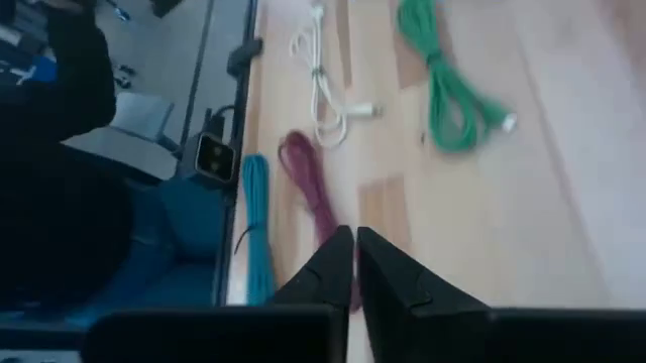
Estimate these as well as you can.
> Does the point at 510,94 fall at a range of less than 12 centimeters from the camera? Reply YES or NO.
NO
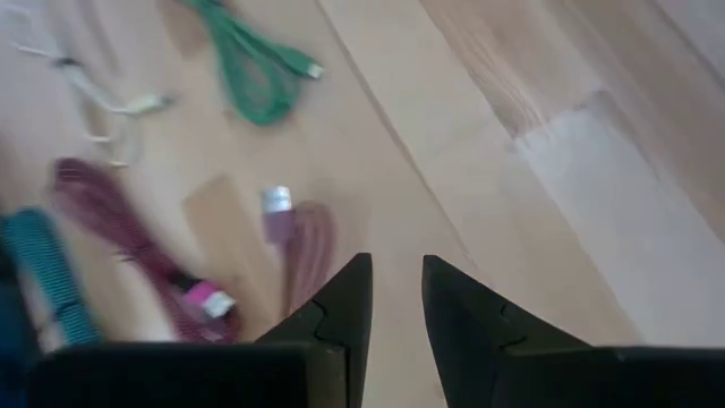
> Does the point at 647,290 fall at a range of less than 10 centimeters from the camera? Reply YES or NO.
NO
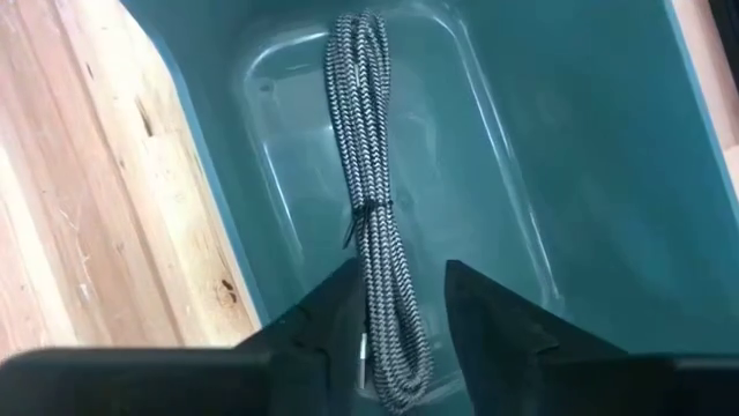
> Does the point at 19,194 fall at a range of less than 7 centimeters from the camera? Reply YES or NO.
NO
